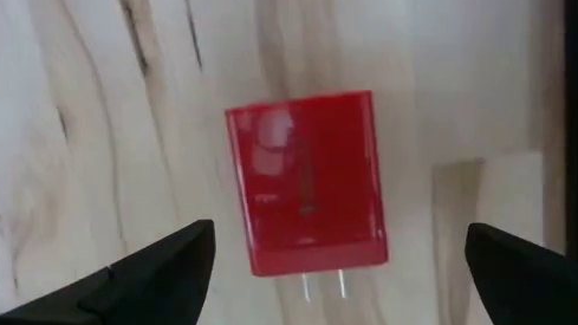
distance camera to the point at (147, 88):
137 millimeters
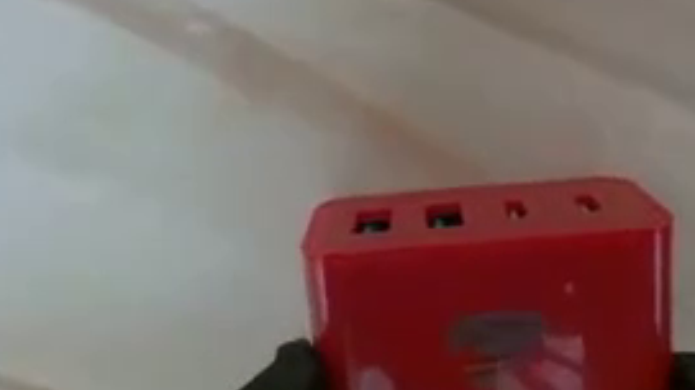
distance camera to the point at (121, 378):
132 millimeters
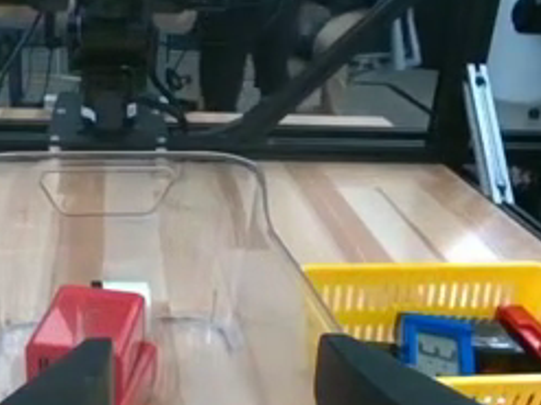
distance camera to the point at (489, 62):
805 millimeters
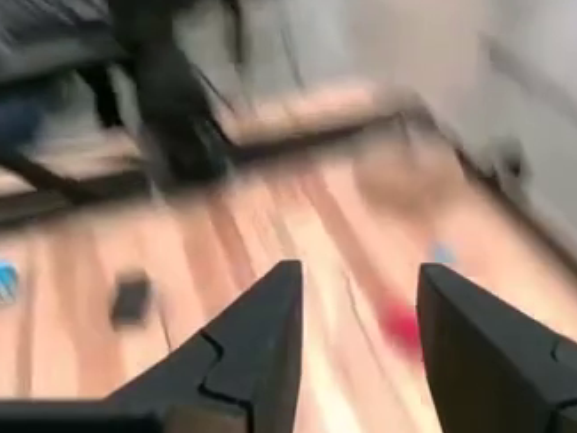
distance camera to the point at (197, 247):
732 millimeters
